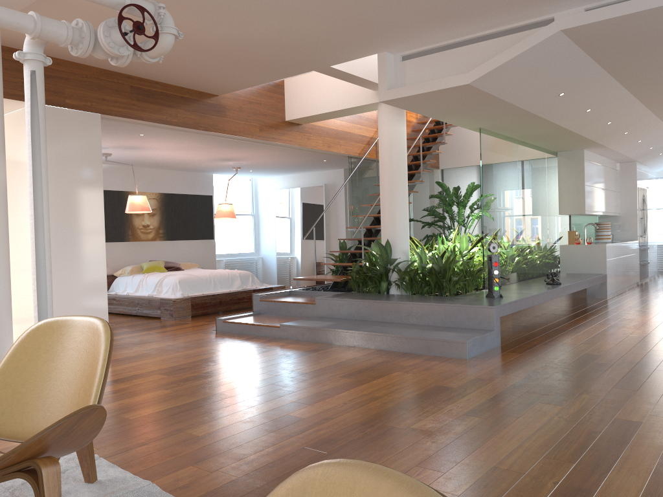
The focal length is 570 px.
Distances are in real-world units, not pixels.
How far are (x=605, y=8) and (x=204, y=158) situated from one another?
20.9ft

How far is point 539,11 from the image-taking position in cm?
437

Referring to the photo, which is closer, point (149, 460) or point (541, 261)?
point (149, 460)

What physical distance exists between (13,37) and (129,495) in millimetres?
3895

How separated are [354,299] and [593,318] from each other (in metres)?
2.90

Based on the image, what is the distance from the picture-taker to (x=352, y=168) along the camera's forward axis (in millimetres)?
8831

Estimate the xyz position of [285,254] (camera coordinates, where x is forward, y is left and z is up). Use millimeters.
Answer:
(11750, 947, -113)

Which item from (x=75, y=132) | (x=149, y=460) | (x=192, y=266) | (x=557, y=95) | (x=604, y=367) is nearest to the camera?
(x=149, y=460)

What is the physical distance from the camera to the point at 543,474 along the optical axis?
2437 mm

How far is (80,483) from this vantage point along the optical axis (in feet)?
8.15

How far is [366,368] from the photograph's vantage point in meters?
4.50

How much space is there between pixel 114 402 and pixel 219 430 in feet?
3.33

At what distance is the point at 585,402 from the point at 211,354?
125 inches

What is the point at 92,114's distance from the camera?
17.6 ft

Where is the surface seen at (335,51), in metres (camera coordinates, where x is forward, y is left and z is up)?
(5.15, -0.04, 1.77)

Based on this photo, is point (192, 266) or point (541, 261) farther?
point (192, 266)

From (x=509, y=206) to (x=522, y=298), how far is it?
1.95 m

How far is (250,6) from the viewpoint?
4.11m

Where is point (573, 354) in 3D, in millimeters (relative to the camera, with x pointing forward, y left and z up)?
(4791, -2018, -883)

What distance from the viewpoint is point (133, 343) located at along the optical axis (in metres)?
5.98

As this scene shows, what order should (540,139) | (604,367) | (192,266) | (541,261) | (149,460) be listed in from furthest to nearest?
(192,266), (541,261), (540,139), (604,367), (149,460)

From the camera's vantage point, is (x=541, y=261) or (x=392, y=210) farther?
(x=541, y=261)

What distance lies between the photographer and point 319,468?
79 centimetres
